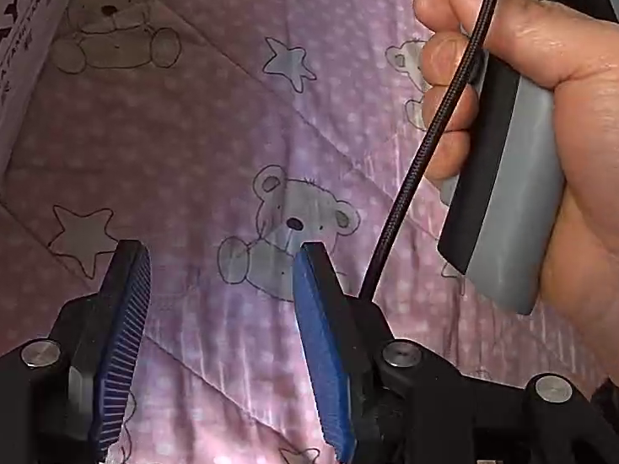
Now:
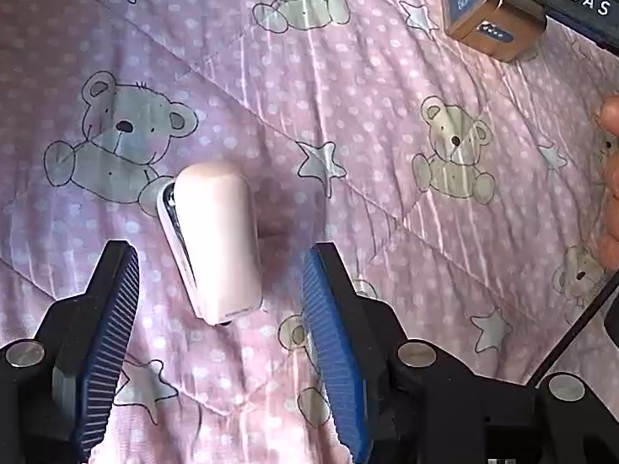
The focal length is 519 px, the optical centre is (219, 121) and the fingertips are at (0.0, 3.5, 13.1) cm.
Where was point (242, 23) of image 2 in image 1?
[396, 119]
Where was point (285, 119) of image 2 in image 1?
[431, 219]
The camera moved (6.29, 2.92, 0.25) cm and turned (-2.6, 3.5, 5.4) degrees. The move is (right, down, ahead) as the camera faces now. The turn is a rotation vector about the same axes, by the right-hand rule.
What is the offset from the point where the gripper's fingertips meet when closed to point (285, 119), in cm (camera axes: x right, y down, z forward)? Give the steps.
Match in image 1: (431, 219)
Lens distortion: too large to triangulate
Depth ≈ 24.3 cm
Right of the camera = (x − centre x) × depth ÷ focal length = (285 − 219) × 24.3 ÷ 519 = 3.1 cm
Down from the camera = (y − centre y) × depth ÷ focal length = (119 − 121) × 24.3 ÷ 519 = -0.1 cm
Offset = (right, down, depth) − fingertips = (3.1, -0.1, 24.3) − (0.0, 3.5, 13.1) = (3.1, -3.6, 11.2) cm
If I closed now, would that point be between the fingertips? no
